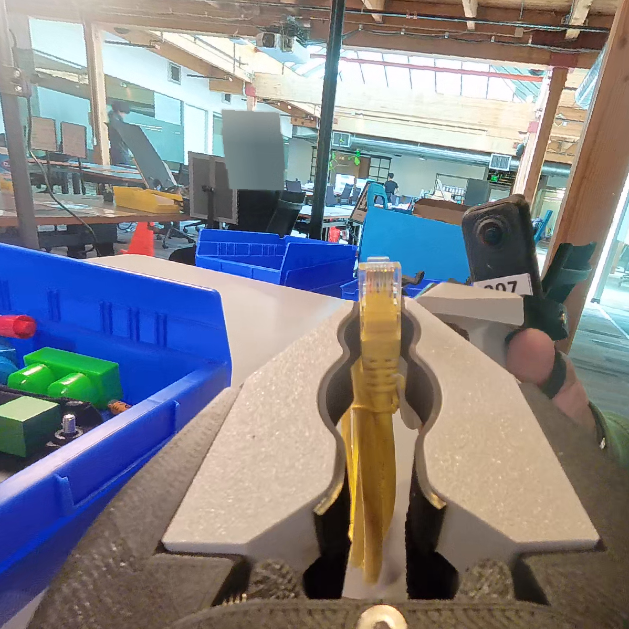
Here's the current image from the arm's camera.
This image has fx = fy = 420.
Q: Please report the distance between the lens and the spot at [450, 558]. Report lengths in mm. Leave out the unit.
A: 69
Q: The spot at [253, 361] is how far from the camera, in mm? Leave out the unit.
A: 457
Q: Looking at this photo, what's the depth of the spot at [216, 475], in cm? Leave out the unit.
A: 7.6
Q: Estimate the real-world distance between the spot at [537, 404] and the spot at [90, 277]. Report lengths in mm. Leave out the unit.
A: 343
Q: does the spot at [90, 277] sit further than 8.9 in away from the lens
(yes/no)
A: yes
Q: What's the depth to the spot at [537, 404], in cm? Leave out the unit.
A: 8.1
